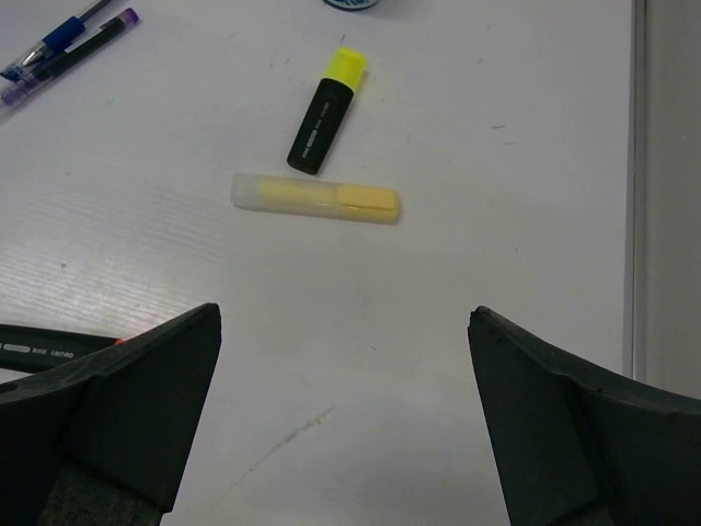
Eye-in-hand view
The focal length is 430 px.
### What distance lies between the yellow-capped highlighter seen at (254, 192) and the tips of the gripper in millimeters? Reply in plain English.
Estimated at 176mm.

